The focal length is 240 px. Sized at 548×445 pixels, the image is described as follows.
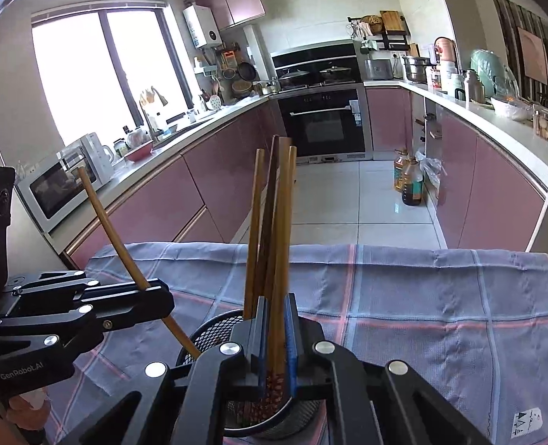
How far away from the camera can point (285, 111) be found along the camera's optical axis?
212.2cm

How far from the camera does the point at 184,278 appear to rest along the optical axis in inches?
13.34

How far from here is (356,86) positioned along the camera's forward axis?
1761 millimetres

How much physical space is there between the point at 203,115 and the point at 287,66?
1.056m

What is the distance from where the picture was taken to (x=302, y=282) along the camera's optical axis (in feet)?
0.898

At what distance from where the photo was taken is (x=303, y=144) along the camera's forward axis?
7.540ft

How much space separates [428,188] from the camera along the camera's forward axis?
1.348 metres

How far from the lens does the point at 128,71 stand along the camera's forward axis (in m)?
1.361

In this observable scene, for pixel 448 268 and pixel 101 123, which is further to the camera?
pixel 101 123

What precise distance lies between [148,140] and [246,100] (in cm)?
110.9

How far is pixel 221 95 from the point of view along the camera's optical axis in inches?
85.77

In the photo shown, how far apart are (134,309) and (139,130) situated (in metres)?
1.596

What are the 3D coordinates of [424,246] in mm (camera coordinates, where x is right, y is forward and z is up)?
(858, 1158, -119)

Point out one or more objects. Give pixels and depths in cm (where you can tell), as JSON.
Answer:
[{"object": "oven", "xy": [325, 120], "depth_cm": 206.7}, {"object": "black mesh holder", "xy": [213, 333]}]

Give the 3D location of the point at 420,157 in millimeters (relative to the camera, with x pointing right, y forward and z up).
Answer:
(1062, 1451, 496)

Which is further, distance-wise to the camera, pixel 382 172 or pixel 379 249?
pixel 382 172

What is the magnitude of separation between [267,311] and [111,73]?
2024mm

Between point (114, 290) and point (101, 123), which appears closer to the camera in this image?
point (114, 290)
